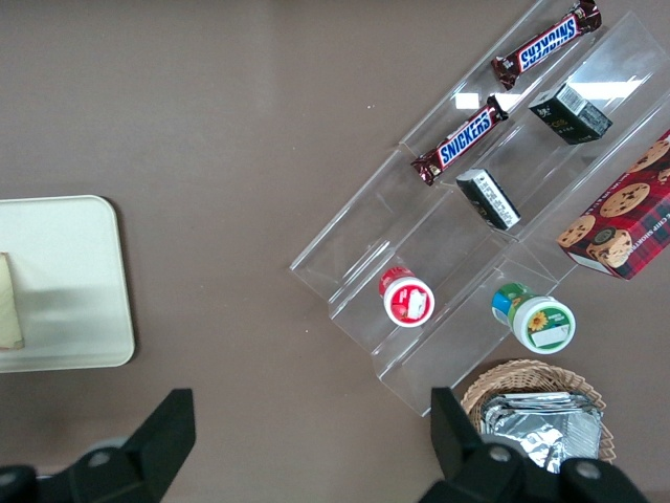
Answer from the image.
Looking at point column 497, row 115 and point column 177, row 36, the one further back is point column 177, row 36.
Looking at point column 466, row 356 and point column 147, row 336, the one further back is point column 147, row 336.
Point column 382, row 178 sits 58 cm from the camera.
